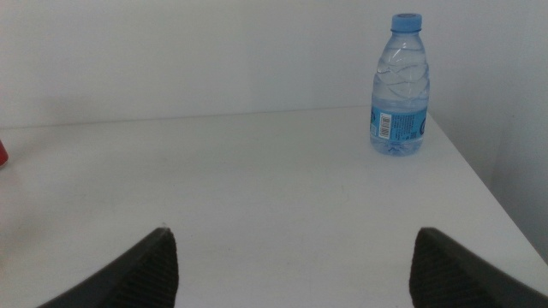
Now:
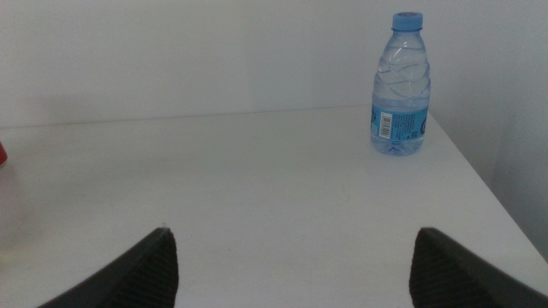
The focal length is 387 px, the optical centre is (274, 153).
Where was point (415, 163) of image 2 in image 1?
[415, 164]
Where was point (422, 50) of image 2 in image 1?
[421, 50]
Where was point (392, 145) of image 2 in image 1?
[392, 146]
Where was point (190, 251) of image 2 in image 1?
[190, 251]
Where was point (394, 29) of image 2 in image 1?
[393, 30]
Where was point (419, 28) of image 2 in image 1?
[419, 29]
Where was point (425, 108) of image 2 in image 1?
[425, 108]
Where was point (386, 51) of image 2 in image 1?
[385, 52]
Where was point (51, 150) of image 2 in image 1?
[52, 150]
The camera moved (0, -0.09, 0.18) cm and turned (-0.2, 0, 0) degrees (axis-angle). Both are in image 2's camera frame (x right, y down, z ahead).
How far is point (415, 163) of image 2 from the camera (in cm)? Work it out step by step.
Match in image 1: (415, 164)
Lens distortion: small
Without the rotation = (415, 164) rotated by (0.2, 0, 0) degrees = (415, 163)
Parallax in x = 415 - 415 = 0 px, too small to triangulate
Estimated depth ≈ 47.2 cm
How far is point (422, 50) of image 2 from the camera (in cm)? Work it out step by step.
Match in image 1: (421, 50)
Lens distortion: small
Without the rotation = (421, 50) rotated by (0.2, 0, 0) degrees = (421, 49)
Parallax in x = 421 - 422 = -1 px, too small to triangulate
Estimated depth ≈ 42.9 cm
